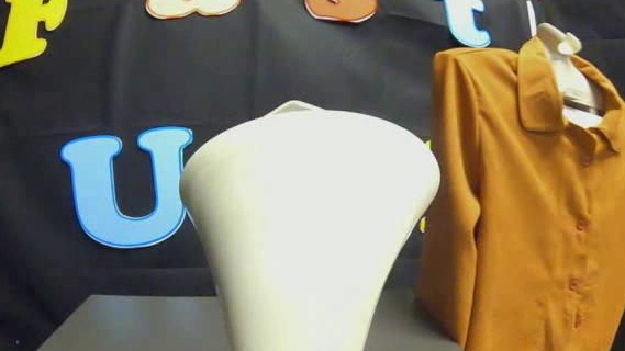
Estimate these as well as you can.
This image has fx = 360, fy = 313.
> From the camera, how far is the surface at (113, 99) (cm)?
~76 cm
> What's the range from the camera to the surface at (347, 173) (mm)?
~104 mm
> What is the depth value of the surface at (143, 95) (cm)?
~78 cm
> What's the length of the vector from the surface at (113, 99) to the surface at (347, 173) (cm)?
~84 cm
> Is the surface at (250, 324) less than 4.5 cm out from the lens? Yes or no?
No
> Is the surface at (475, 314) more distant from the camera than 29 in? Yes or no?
No
